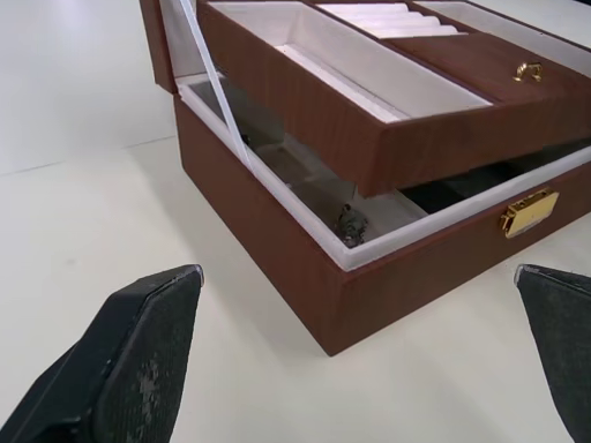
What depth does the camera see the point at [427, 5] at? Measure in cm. 31.4
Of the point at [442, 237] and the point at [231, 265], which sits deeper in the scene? point at [231, 265]
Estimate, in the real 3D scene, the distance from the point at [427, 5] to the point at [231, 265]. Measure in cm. 22.7
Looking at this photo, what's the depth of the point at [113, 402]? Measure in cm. 6.0
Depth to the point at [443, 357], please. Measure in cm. 20.2
